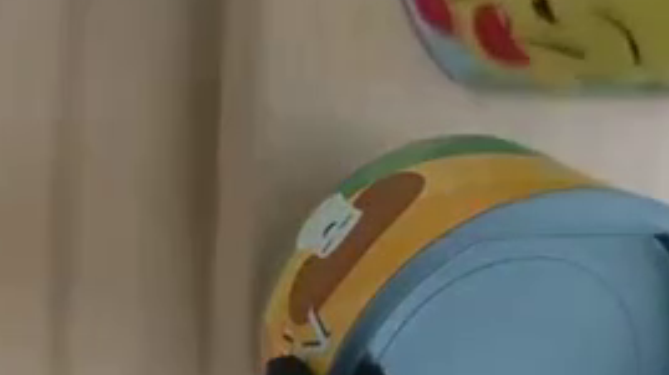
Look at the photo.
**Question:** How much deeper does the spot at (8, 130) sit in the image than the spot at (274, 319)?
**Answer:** 0.037 metres.

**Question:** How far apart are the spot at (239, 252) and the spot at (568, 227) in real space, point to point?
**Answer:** 0.055 metres.

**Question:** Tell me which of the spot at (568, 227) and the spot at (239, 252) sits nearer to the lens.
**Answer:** The spot at (568, 227).

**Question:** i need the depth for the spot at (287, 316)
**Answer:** 0.112 metres.

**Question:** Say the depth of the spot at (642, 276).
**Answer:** 0.126 metres.

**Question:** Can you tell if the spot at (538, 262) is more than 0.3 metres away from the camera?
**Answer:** No.

